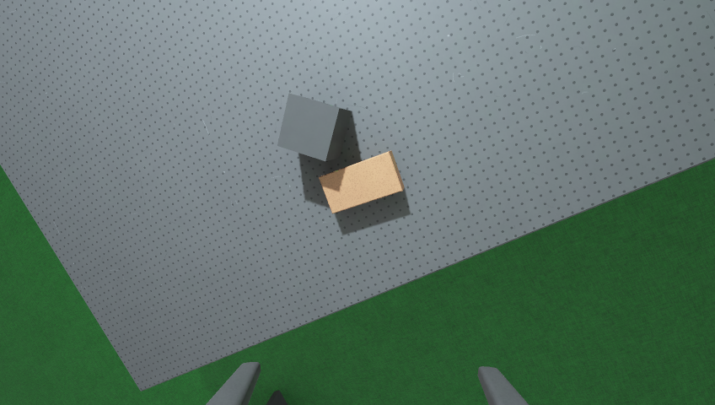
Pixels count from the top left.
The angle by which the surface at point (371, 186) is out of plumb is 90 deg.
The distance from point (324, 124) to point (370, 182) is 6.9 cm.
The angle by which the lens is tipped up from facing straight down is 17 deg.
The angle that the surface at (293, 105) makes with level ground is 0 deg.
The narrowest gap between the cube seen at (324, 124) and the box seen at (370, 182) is 1.1 cm.
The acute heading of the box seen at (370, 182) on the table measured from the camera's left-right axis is 21 deg.
